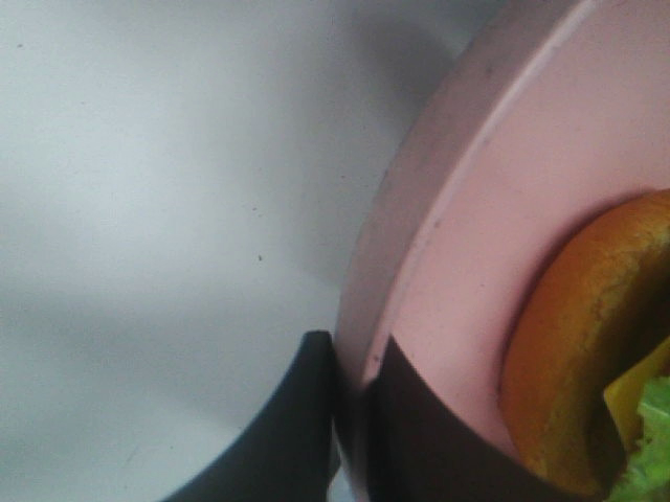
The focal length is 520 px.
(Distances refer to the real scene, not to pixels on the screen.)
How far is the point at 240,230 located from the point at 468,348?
97mm

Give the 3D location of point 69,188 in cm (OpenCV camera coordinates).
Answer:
(-8.0, -1.3, 15.9)

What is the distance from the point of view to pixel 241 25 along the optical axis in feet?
0.562

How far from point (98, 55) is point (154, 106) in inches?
0.81

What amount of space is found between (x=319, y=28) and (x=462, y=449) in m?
0.156

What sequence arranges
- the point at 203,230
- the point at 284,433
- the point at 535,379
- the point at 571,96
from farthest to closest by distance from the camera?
the point at 203,230 → the point at 535,379 → the point at 571,96 → the point at 284,433

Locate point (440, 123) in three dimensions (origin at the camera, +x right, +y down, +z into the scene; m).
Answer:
(0.018, -0.018, 0.088)

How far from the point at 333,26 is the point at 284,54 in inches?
0.89

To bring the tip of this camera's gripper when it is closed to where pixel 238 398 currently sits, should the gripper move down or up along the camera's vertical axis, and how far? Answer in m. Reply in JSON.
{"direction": "down", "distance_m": 0.043}

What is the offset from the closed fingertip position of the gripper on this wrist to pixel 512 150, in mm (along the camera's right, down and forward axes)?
(41, -51, 3)

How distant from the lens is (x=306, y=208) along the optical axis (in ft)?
0.703

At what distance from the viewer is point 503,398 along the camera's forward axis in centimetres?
15.4

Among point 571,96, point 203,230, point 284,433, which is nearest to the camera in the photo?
point 284,433

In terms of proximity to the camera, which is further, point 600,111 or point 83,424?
point 83,424

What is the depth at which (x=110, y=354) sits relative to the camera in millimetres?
188

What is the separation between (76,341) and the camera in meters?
0.179

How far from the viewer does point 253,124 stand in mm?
187

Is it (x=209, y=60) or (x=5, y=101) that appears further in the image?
(x=209, y=60)

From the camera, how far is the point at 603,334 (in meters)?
0.141

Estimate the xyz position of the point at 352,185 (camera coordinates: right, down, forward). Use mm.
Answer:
(7, -20, 224)

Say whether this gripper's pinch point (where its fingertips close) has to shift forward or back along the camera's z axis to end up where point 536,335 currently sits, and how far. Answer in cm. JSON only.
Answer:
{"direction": "forward", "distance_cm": 2.7}

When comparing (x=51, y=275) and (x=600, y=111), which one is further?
(x=51, y=275)

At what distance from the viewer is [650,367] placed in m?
0.132

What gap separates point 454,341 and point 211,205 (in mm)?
98

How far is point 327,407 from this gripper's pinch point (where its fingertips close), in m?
0.029

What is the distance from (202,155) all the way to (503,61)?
12.3 cm

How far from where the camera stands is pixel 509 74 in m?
0.075
